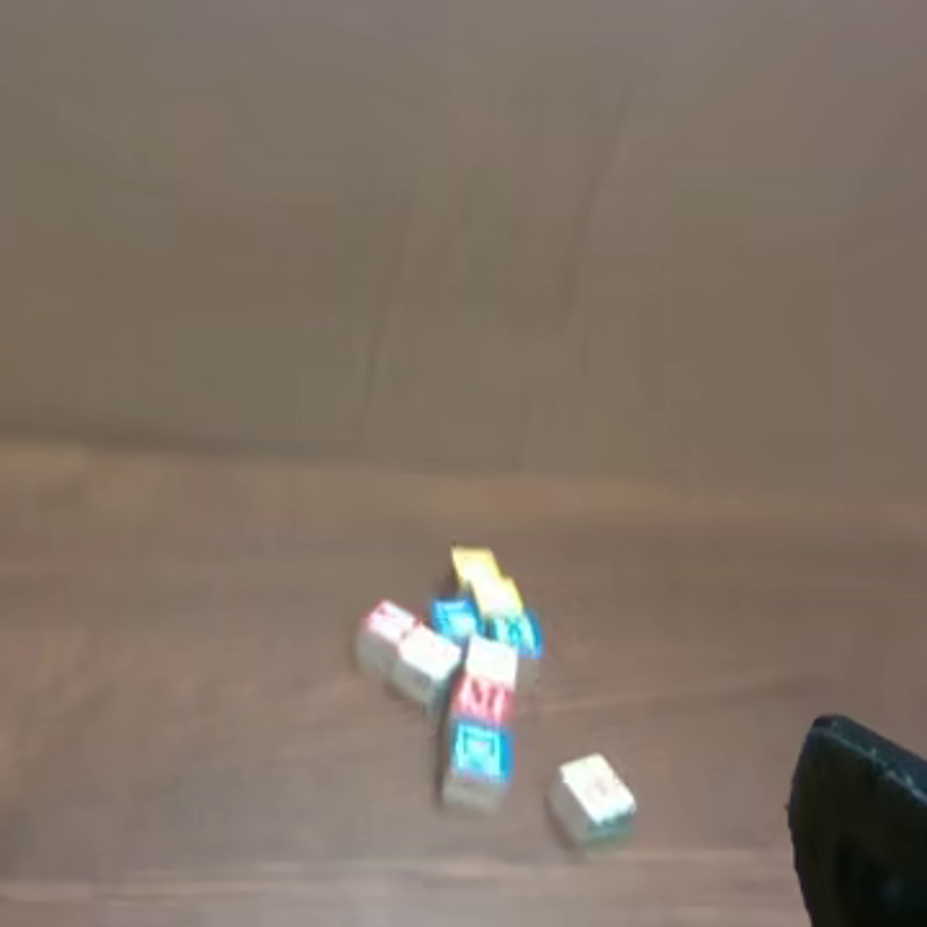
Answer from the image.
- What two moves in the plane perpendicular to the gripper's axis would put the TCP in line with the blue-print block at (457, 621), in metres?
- right 0.072m, down 0.248m
